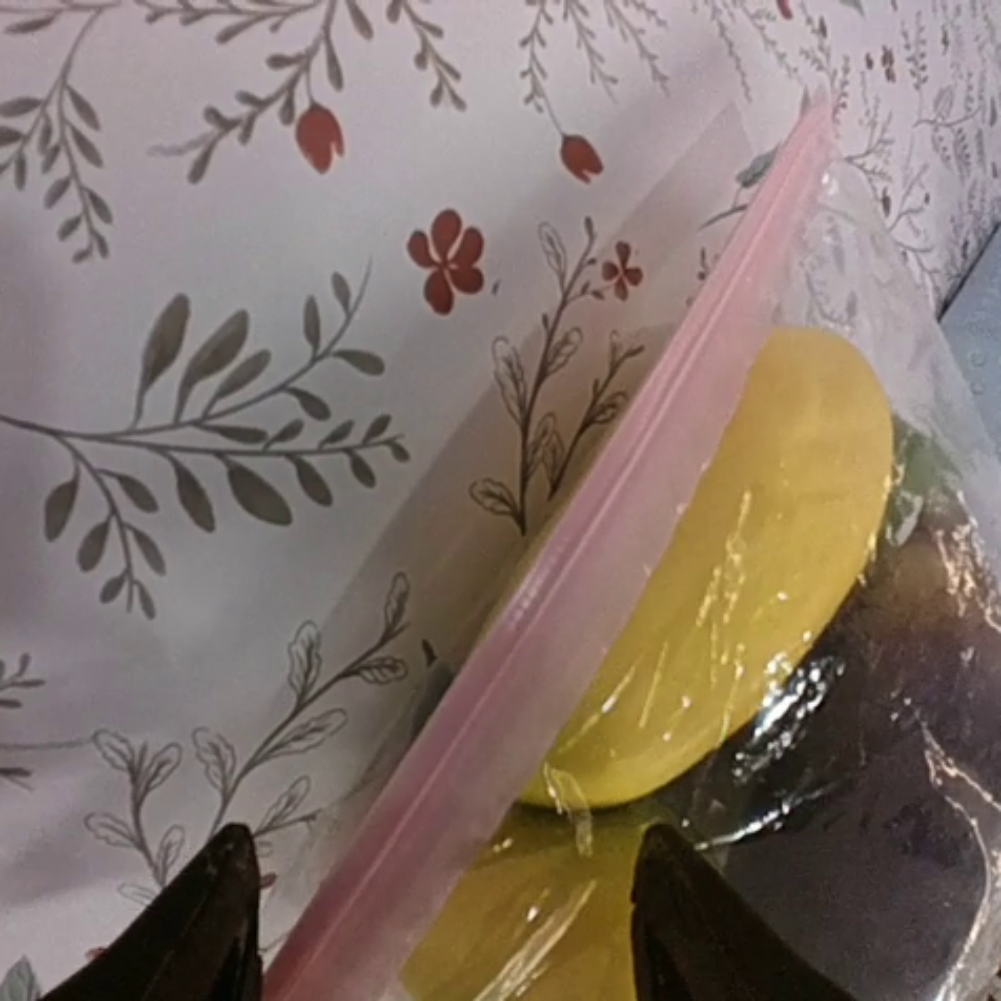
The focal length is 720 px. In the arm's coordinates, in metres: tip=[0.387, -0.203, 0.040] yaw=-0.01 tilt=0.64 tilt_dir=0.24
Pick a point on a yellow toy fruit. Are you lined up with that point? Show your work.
Yellow toy fruit: at (762, 562)
Spot straight below the gripper: (313, 729)
Gap right in the image ~ 0.056 m
Gap up in the image ~ 0.037 m
Image right, in the arm's axes = (cos(yaw), sin(yaw)) = (cos(-0.01), sin(-0.01)) = (1.000, -0.010)
Image up, in the arm's axes = (-sin(yaw), cos(yaw)) = (0.010, 1.000)
Move = gap right * image right + gap up * image up = 0.056 * (1.000, -0.010) + 0.037 * (0.010, 1.000) = (0.056, 0.036) m
Target = tip + move = (0.387, -0.203) + (0.056, 0.036) = (0.443, -0.167) m
Distance to move = sqrt(0.056**2 + 0.036**2) = 0.067 m
Lined up (within 0.02 m)? 0.067 >= 0.02, so no
